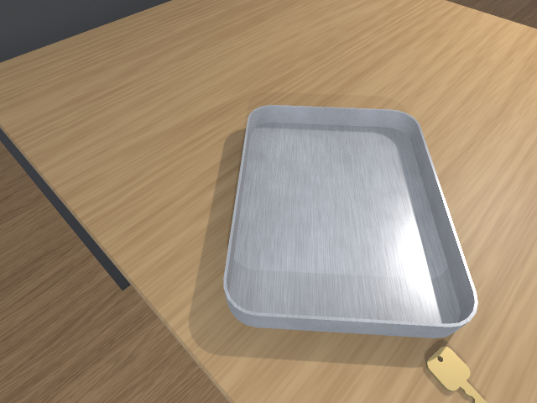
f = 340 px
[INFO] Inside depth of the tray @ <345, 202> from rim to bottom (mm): 24
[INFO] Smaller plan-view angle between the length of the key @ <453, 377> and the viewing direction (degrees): 35
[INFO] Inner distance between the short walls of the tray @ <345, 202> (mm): 241
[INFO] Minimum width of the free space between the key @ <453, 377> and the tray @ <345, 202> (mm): 7
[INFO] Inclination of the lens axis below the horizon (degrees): 52
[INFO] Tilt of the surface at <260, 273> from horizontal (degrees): 0
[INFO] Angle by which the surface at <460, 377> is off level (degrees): 1
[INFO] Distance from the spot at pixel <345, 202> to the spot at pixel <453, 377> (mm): 165
